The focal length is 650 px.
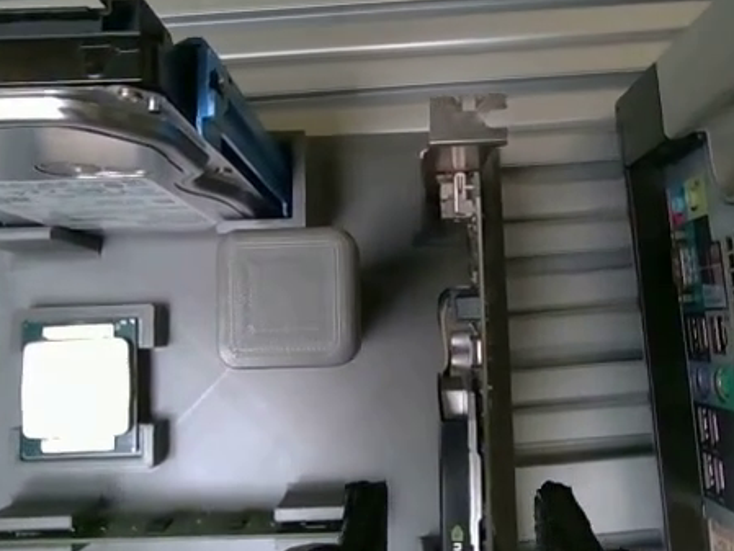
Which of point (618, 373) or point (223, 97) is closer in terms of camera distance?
point (223, 97)

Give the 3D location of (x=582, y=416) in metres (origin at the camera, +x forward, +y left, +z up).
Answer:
(0.269, -0.092, -0.060)

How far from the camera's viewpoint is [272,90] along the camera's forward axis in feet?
0.95

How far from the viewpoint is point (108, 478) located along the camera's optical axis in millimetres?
271

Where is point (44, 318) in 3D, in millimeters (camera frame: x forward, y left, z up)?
(270, 131, -17)

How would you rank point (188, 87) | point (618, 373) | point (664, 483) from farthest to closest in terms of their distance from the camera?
point (618, 373), point (664, 483), point (188, 87)

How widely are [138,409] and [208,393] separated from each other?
0.03 metres

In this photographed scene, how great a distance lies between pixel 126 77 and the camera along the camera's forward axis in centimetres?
12.9

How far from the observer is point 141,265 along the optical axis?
278 mm

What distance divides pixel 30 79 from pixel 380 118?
0.17 m

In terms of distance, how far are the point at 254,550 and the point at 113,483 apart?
6.4cm

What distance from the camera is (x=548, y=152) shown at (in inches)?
10.92

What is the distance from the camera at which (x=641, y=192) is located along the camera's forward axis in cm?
25.7

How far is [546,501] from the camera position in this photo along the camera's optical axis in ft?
0.45

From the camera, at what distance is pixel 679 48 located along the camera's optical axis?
20.5 cm

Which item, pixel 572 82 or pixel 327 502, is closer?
pixel 327 502

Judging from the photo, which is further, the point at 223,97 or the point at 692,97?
the point at 692,97

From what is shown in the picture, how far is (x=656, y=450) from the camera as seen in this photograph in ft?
0.82

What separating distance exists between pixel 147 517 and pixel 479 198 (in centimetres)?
18.5

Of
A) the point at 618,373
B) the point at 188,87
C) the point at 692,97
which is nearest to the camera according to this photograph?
the point at 188,87

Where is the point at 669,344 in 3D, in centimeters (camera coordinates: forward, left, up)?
(25.1, -12.2, -2.8)

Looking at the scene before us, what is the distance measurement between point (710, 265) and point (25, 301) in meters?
0.28

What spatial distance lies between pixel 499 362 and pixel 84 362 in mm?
167
